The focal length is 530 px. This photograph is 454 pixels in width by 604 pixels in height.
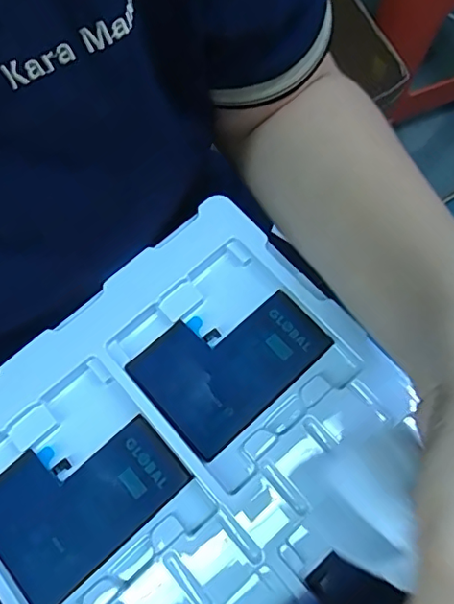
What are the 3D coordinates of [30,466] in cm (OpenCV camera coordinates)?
(-9.9, 8.3, 27.2)

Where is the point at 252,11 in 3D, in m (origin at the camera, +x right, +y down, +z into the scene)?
(0.012, -0.133, 0.239)

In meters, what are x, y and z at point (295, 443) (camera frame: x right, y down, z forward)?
(0.033, 0.069, 0.267)

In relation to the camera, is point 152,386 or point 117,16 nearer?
point 117,16

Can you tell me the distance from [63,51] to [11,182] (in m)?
0.060

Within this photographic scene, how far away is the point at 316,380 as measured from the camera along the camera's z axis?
282 mm

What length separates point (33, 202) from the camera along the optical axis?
23.5 centimetres

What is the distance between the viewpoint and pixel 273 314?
0.292 m

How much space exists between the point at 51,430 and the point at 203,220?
0.461 ft

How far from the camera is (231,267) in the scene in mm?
306

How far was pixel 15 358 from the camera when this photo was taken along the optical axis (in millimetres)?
284

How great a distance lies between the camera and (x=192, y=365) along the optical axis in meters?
0.286

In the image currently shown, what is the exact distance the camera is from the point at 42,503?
0.871ft

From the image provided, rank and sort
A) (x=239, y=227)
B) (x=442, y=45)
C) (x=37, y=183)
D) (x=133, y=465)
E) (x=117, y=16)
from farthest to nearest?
(x=442, y=45)
(x=239, y=227)
(x=133, y=465)
(x=37, y=183)
(x=117, y=16)

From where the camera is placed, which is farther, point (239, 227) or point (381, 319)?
point (239, 227)

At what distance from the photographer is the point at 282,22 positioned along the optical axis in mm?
257

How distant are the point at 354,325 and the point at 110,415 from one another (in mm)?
137

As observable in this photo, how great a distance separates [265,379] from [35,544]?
136 mm

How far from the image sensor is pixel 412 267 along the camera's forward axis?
0.209 meters

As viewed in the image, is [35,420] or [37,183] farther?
[35,420]

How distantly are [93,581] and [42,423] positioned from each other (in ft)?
0.259

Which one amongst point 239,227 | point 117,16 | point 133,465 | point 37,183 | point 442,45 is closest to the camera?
point 117,16

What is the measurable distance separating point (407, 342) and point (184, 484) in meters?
0.129
